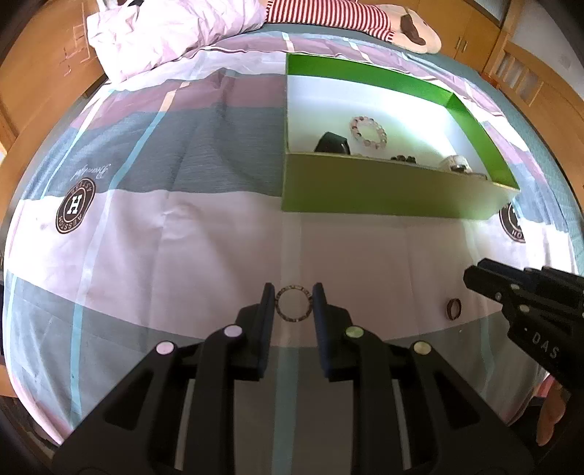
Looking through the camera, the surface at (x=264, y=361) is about seven centimetres away.
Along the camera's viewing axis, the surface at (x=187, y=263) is seventeen centimetres out.
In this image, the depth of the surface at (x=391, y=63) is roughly forty-three centimetres.
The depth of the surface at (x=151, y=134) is twenty-four centimetres.
